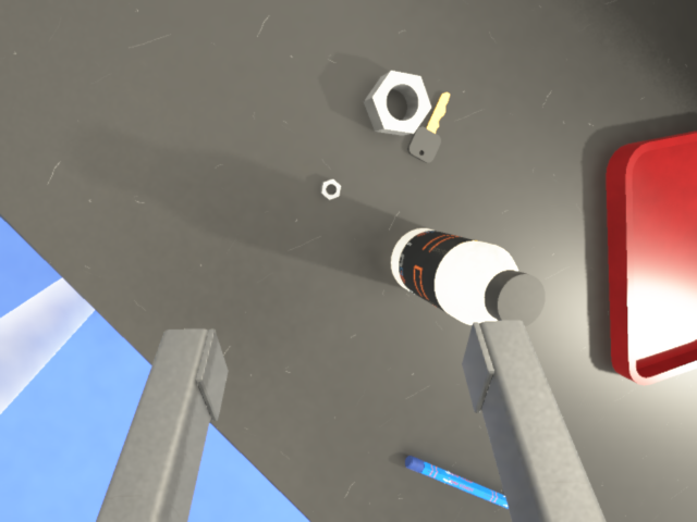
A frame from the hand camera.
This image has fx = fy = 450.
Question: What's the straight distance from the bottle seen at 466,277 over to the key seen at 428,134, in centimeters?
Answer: It comes to 13.2 cm.

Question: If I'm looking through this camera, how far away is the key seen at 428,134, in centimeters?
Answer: Around 33.9 cm.

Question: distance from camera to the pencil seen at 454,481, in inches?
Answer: About 15.6 in from the camera.

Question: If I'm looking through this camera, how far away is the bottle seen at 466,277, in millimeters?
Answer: About 260 mm from the camera.

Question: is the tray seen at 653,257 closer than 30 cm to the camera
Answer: No.

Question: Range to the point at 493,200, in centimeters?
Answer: Roughly 36.8 cm.

